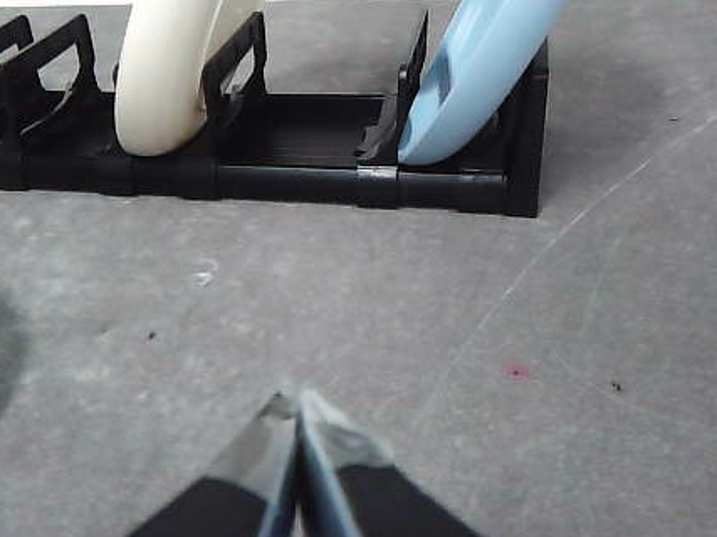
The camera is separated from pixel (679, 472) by 27 cm.
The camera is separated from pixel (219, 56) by 41 cm.
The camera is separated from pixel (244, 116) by 49 cm.
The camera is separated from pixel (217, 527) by 8 cm.
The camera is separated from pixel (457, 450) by 28 cm.
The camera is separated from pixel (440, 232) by 40 cm.
